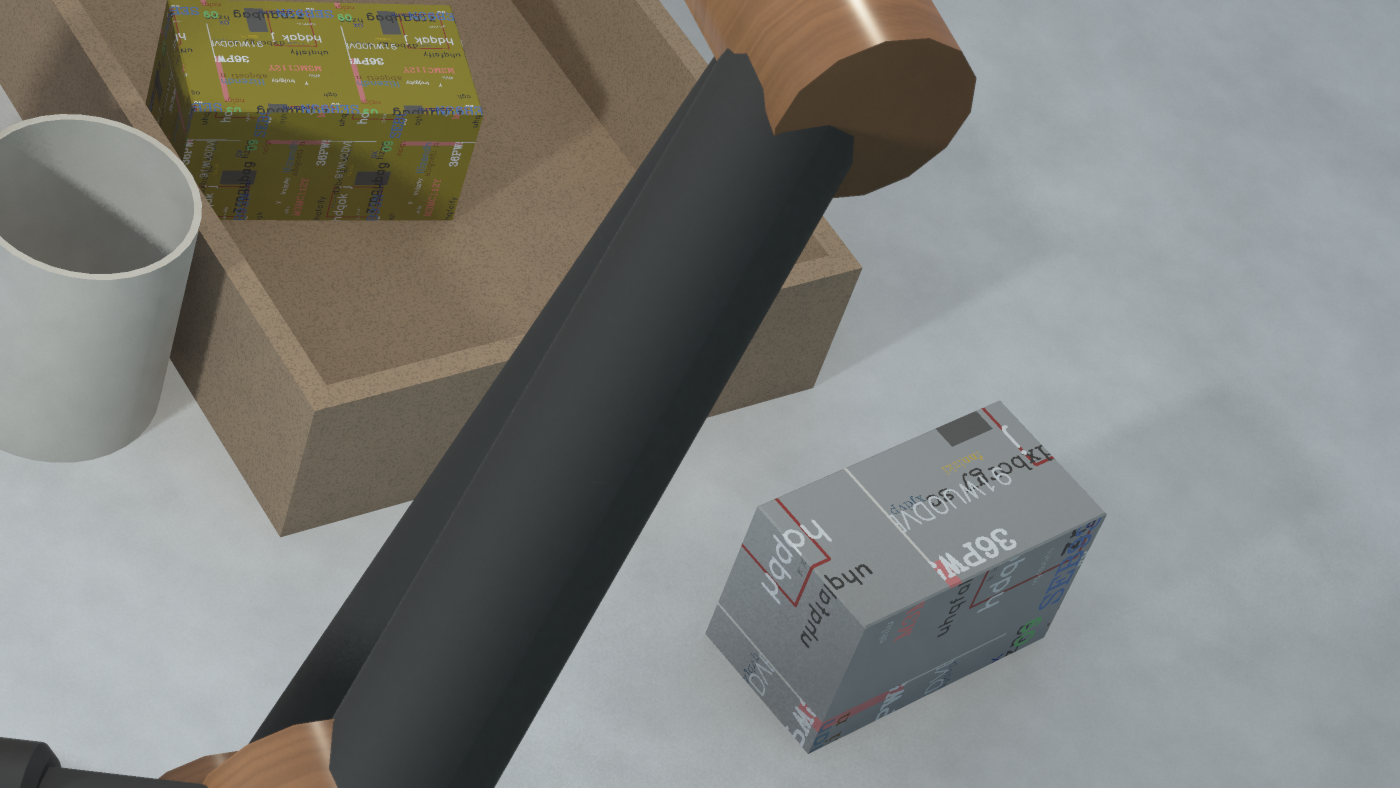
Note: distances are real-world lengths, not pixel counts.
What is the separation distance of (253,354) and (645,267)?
1.915ft

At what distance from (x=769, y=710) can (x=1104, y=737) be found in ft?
0.466

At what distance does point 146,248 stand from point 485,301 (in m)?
0.164

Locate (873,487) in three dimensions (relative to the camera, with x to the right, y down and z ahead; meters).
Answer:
(0.068, 0.037, 1.459)

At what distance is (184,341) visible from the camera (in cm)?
150.4

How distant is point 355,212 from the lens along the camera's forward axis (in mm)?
1593

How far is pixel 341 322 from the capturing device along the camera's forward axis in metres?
1.554

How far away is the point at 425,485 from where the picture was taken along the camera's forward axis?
1.019 meters

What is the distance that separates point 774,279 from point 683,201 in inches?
1.17

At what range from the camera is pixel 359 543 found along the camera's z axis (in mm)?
1479

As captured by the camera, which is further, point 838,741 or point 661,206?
point 838,741

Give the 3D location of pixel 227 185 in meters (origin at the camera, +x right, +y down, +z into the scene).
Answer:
(-0.198, -0.087, 1.561)

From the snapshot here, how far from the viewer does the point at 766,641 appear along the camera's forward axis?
4.794 ft

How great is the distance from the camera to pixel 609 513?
882 millimetres

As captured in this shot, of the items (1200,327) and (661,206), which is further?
(1200,327)

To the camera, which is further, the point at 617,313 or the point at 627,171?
the point at 627,171

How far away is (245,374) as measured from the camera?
4.798 ft
